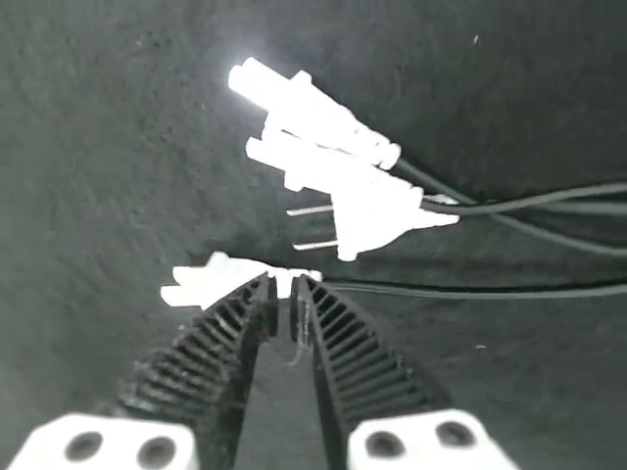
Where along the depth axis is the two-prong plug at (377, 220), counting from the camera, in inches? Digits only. 5.7
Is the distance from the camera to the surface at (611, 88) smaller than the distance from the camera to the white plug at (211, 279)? Yep.
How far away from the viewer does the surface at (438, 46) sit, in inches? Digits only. 5.1
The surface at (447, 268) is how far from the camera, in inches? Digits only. 6.0
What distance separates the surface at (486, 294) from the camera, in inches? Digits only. 5.9
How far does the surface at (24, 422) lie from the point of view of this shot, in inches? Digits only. 8.4
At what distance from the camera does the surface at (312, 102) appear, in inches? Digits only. 5.2
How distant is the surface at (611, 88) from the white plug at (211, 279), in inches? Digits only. 5.5
